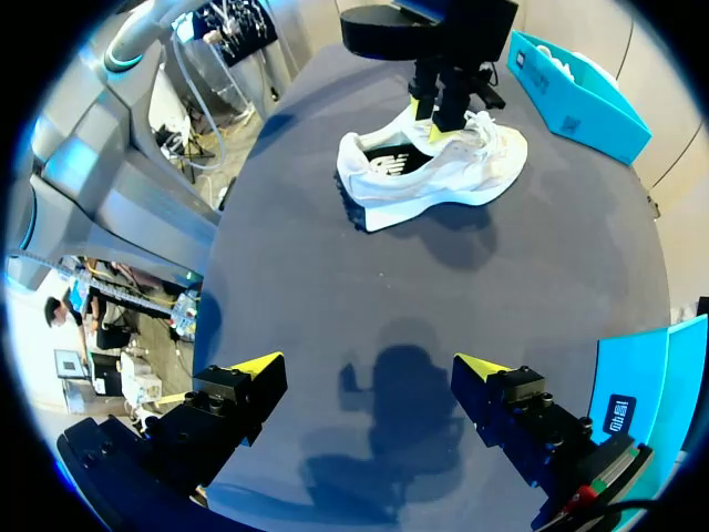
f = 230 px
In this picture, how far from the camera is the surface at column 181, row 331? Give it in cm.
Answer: Roughly 78.6 cm from the viewpoint.
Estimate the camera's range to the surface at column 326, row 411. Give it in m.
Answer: About 0.251 m.
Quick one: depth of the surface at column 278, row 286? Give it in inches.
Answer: Looks like 12.1 in.
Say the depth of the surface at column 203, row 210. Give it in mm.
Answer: Its depth is about 601 mm.
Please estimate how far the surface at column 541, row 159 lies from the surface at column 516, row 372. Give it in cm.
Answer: approx 40.6 cm
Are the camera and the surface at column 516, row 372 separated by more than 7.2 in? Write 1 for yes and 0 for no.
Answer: 0
